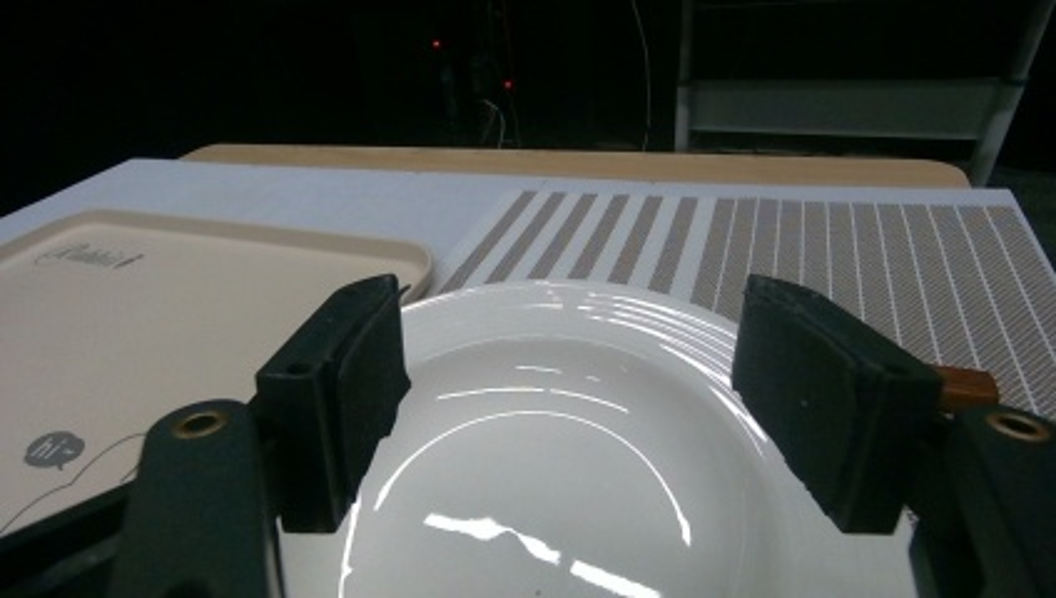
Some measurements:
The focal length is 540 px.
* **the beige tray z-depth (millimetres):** 324
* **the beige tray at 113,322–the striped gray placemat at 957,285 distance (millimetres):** 460
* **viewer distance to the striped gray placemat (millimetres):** 254
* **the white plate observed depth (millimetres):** 202
